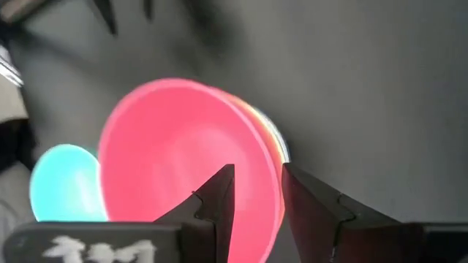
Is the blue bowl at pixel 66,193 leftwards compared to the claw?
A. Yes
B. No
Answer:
A.
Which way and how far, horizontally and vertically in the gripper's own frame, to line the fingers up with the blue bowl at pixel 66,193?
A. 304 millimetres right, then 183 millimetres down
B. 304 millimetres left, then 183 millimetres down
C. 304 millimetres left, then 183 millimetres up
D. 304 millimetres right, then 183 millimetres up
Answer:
B.
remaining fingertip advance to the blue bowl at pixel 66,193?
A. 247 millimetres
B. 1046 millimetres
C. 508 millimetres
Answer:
A.
